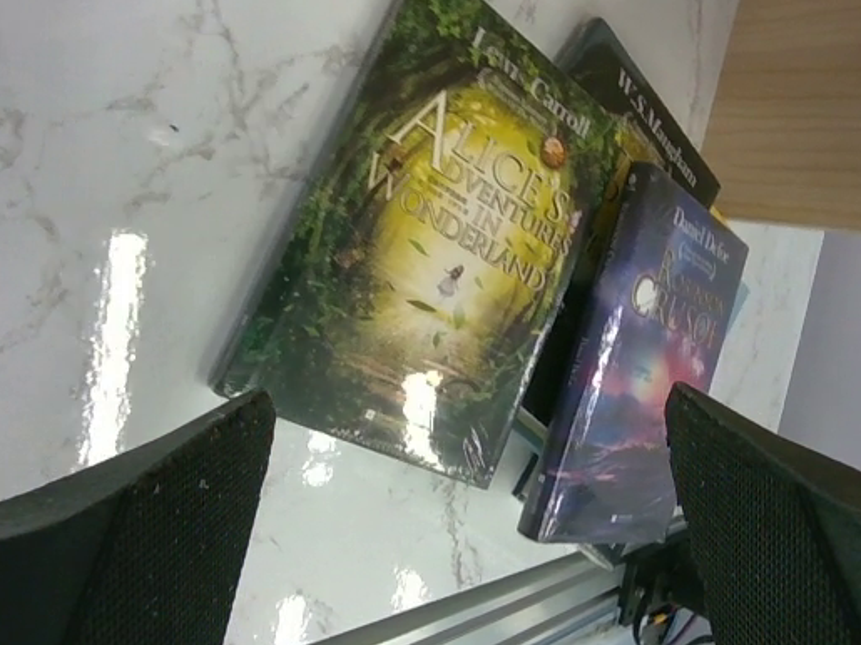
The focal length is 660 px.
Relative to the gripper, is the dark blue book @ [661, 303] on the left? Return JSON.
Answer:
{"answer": false}
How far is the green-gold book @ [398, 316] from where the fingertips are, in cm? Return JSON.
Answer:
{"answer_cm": 15.8}
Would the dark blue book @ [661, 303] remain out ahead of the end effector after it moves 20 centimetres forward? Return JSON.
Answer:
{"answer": false}
